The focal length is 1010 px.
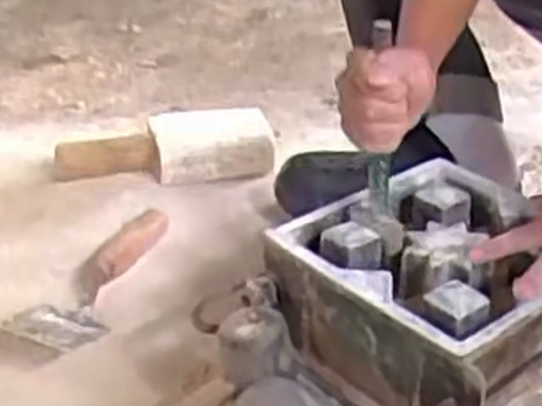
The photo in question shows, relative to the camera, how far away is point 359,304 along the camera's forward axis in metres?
0.79

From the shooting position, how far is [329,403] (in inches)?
33.24

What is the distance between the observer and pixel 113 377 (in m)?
0.88

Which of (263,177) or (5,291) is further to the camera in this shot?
(263,177)

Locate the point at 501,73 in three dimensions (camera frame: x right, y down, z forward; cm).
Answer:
(37.3, -21.0, 160.9)

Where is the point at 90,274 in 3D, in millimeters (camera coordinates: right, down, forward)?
(-168, 67, 971)

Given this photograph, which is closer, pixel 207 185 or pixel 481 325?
pixel 481 325

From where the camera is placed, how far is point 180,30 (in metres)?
1.72

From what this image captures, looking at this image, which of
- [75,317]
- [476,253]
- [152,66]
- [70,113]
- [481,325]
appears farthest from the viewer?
[152,66]

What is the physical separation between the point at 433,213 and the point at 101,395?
32.4cm

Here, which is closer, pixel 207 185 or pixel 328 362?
pixel 328 362

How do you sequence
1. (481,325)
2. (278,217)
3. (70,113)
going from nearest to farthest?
1. (481,325)
2. (278,217)
3. (70,113)

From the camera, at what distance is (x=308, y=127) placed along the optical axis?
52.19 inches

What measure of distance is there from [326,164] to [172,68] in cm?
52.6

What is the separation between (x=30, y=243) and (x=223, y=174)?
0.747ft

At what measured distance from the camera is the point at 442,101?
102.9 cm

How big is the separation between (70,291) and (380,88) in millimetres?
367

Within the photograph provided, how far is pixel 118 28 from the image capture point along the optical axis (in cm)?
169.0

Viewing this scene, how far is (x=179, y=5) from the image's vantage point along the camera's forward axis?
1809 millimetres

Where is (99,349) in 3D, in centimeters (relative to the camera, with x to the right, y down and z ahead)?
(-14.6, 12.5, 89.5)

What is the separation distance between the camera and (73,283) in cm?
98.0

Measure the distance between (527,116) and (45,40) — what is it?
0.75 metres

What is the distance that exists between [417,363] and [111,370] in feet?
0.91
